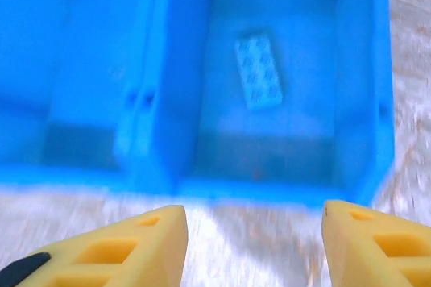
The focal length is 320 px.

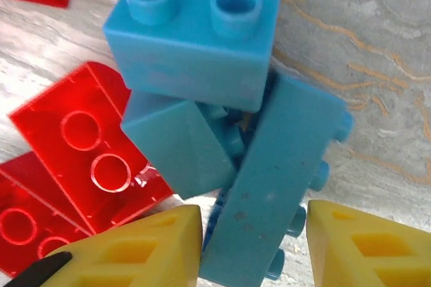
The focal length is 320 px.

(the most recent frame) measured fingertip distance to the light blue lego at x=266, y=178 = 1.7 cm
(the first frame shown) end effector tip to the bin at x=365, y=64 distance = 14.8 cm
